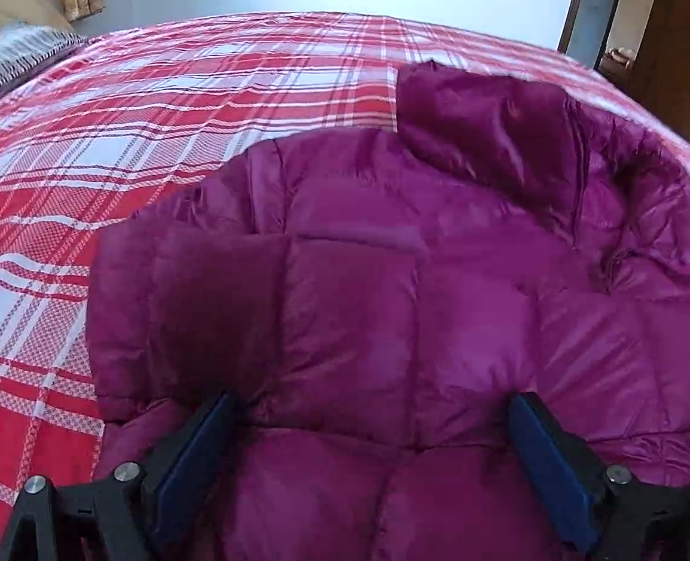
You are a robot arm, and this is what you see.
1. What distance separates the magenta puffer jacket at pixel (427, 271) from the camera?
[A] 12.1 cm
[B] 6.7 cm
A
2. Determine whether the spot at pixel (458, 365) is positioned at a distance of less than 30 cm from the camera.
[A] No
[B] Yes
B
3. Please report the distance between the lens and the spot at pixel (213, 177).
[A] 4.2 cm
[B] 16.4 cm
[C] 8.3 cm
B
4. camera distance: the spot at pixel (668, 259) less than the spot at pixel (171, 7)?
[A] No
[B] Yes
B
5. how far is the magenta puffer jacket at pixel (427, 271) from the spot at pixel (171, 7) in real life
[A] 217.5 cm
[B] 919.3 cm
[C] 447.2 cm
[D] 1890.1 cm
A
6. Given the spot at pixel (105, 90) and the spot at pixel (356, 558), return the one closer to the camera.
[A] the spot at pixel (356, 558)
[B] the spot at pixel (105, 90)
A
